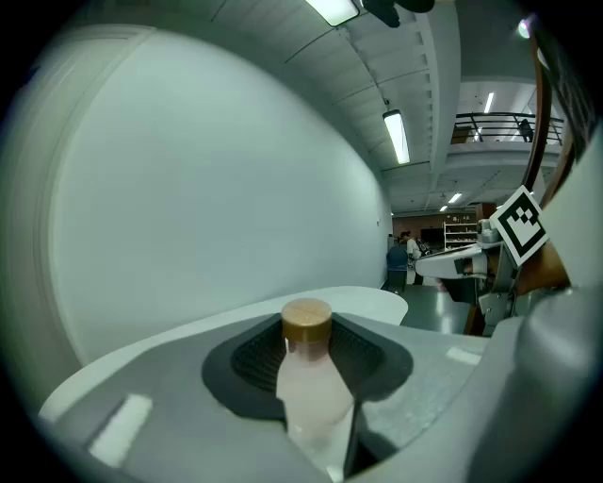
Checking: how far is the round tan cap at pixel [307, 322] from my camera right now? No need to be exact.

89 millimetres

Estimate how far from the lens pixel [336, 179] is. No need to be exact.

1126 millimetres

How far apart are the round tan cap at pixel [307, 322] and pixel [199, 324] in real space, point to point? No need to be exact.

475 millimetres

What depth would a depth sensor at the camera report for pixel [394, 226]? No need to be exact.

3981 millimetres

